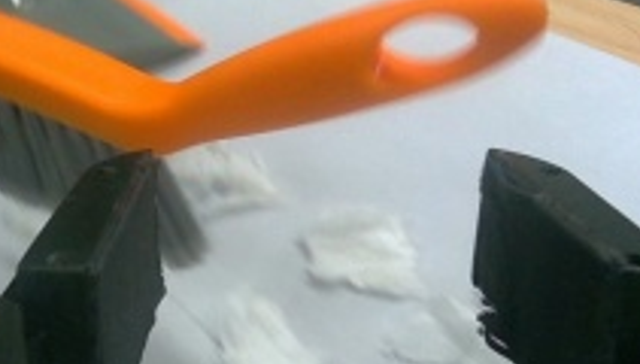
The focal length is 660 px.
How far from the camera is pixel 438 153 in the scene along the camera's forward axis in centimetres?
35.8

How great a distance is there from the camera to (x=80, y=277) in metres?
0.07

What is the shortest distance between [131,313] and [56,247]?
0.56 inches

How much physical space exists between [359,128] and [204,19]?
0.17m

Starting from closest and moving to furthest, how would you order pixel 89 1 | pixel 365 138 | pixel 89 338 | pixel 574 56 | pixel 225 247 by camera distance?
pixel 89 338 → pixel 225 247 → pixel 365 138 → pixel 574 56 → pixel 89 1

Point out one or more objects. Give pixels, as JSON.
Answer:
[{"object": "brush bristles", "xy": [28, 150]}]

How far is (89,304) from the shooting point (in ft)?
0.22

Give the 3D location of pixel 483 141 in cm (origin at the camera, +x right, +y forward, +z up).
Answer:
(8.7, 36.3, 2.2)

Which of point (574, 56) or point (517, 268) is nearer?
point (517, 268)

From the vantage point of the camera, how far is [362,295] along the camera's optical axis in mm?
293

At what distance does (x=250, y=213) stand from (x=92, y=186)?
0.24 m

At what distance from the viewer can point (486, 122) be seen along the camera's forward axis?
37.3 cm

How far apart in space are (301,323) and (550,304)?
20.8 centimetres

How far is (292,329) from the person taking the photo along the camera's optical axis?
11.10 inches

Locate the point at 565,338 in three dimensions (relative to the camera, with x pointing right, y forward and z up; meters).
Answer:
(0.029, 0.082, -0.019)

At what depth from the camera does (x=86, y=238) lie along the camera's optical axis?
0.240ft

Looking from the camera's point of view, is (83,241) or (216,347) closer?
(83,241)

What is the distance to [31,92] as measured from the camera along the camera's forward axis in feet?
0.56
